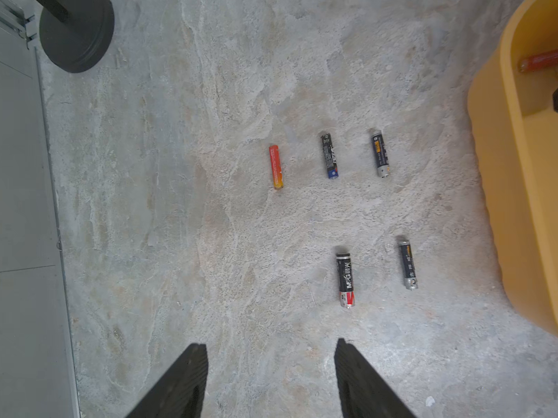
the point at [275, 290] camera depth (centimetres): 24.5
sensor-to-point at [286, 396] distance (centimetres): 23.4
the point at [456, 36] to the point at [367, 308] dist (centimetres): 25.3
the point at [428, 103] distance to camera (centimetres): 22.8
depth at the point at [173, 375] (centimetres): 7.0
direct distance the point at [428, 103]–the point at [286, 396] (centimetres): 30.4
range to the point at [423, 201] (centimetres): 22.3
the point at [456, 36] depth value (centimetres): 22.7
